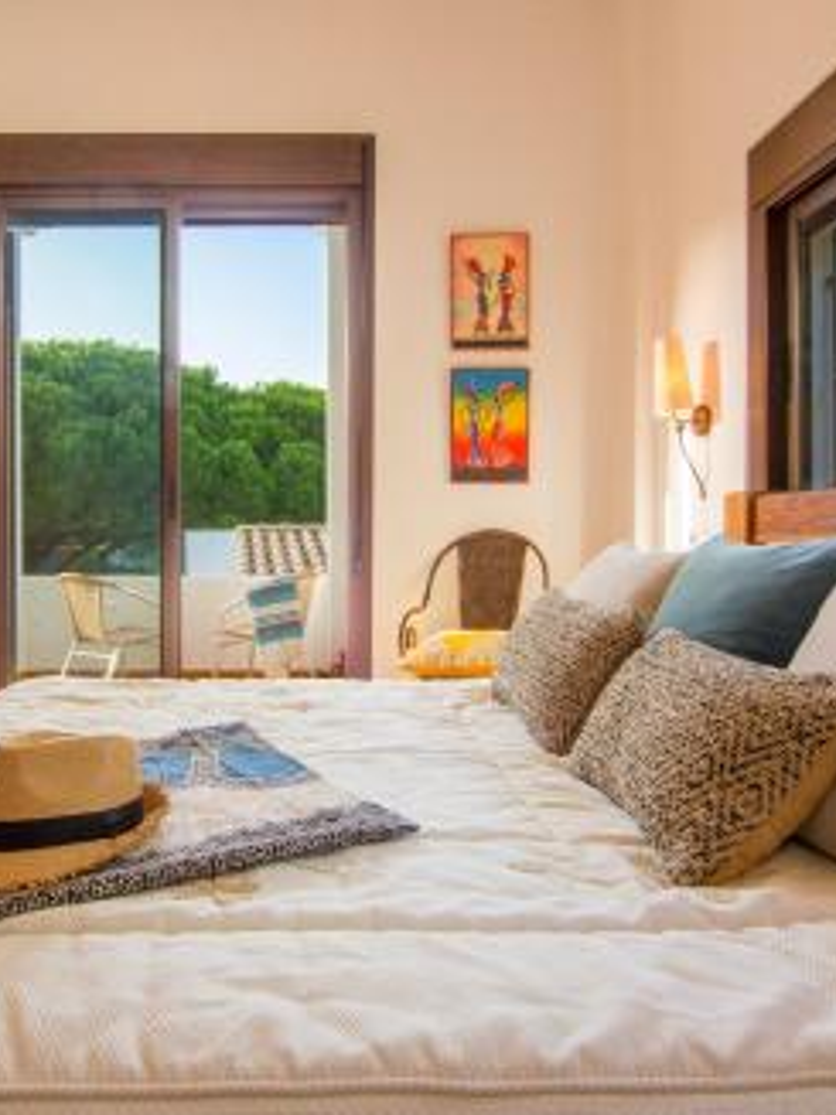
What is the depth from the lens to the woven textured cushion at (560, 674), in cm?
177.3
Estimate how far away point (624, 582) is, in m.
2.07
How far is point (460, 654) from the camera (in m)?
3.32
